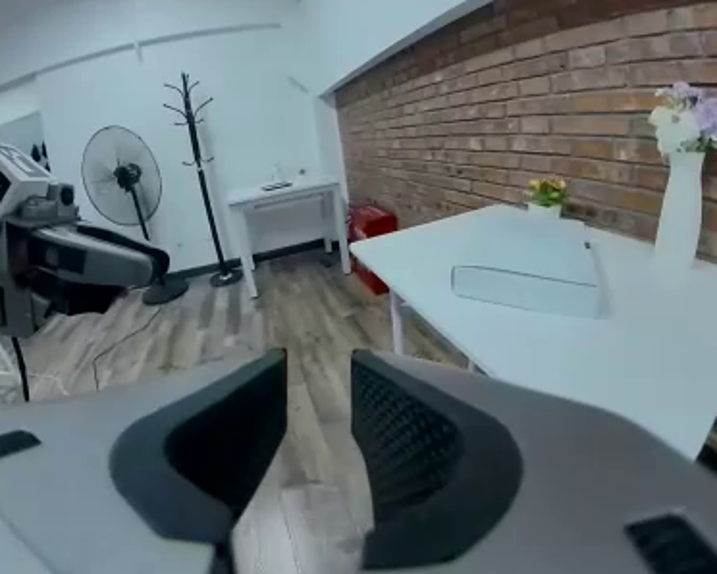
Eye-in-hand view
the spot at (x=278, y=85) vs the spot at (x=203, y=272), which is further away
the spot at (x=203, y=272)
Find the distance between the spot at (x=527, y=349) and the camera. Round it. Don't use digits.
forty-one centimetres
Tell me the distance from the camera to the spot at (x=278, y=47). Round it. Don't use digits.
one hundred ninety-three centimetres
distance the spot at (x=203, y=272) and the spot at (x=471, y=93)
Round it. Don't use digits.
two hundred fifty-eight centimetres
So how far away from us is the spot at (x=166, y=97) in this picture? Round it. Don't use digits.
one hundred seventy-eight centimetres
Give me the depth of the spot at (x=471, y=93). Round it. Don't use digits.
ninety-four centimetres
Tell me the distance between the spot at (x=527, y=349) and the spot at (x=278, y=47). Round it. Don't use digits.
two hundred eighty centimetres
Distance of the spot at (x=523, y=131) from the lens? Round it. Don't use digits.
eighty-two centimetres
